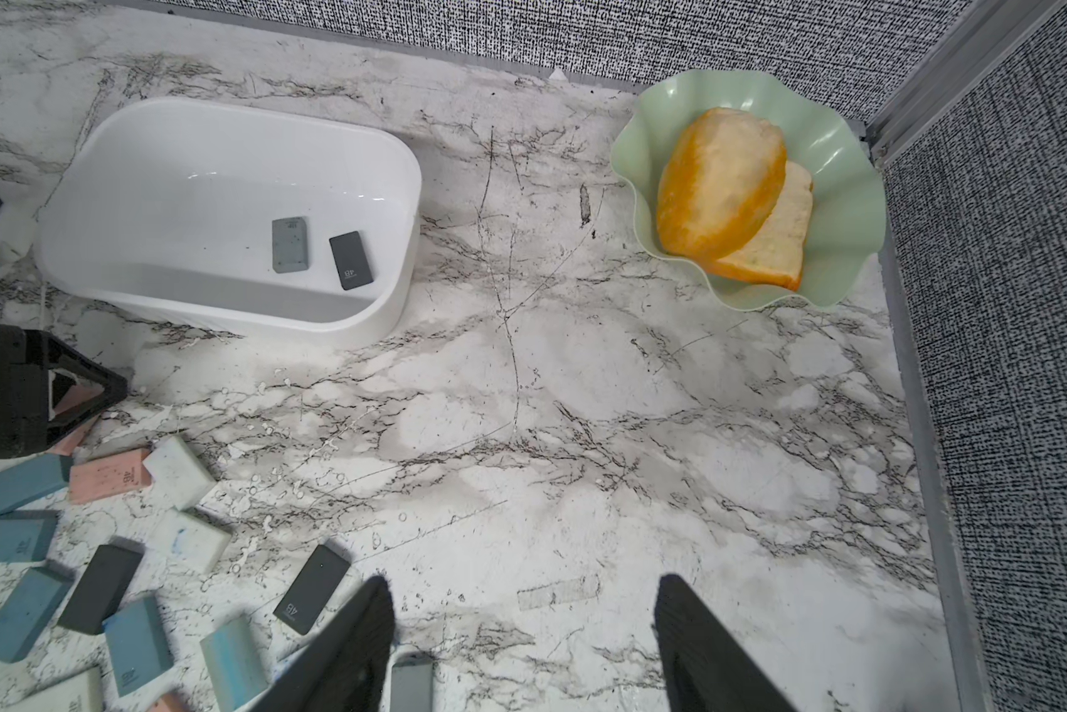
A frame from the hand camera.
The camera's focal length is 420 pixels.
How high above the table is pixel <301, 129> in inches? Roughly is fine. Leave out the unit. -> 2
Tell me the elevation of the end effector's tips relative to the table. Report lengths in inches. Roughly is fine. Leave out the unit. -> 9
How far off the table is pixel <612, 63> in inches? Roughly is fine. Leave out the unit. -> 1
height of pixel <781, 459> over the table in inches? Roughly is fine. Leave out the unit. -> 0
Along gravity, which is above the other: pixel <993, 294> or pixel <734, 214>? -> pixel <734, 214>
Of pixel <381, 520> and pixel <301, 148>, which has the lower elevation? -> pixel <381, 520>
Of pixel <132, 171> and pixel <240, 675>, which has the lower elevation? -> pixel <240, 675>
